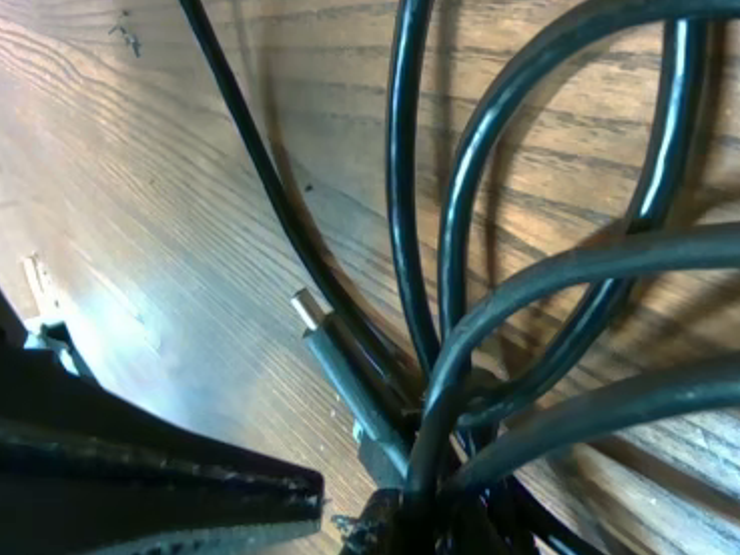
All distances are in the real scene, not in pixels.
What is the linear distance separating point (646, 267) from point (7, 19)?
0.44 meters

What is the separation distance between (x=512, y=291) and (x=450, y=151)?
37 millimetres

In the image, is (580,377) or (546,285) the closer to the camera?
(546,285)

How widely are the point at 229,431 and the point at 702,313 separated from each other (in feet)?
0.94

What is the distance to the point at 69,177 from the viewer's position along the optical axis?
42.9cm

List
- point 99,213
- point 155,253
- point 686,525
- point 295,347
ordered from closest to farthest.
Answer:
point 686,525
point 295,347
point 155,253
point 99,213

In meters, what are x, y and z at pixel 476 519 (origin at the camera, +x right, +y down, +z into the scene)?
(0.013, 0.030, 0.080)

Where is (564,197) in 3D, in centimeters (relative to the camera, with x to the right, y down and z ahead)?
(3.0, -1.2, 9.6)

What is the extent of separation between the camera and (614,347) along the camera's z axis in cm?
9.8

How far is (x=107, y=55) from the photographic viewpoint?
26.5cm

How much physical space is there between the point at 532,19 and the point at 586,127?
17mm

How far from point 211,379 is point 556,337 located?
0.25 metres

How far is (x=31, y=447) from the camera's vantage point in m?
0.13

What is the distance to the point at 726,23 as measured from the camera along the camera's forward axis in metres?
0.07

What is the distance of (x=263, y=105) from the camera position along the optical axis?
16.9 centimetres

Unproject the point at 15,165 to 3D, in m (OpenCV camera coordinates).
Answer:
(-0.315, -0.100, 0.622)

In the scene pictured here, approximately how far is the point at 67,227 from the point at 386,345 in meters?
0.42

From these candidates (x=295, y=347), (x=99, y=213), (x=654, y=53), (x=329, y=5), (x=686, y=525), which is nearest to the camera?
(x=654, y=53)

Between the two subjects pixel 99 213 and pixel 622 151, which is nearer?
pixel 622 151

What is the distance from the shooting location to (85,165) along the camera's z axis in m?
0.37

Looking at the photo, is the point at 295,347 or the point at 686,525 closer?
the point at 686,525

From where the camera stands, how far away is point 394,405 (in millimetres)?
147

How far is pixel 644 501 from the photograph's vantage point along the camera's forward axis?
0.10 metres
